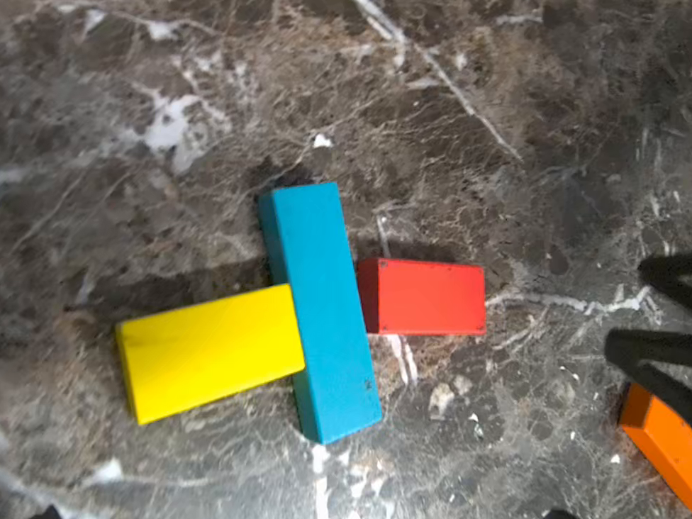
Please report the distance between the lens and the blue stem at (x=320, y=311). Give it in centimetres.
about 17.9 cm

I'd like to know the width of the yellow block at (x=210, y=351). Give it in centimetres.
about 3.0 cm

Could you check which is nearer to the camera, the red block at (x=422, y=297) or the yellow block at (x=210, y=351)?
the yellow block

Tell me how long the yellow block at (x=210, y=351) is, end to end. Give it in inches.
about 2.4 in

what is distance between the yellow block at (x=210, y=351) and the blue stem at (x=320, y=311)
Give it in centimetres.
about 4.4 cm

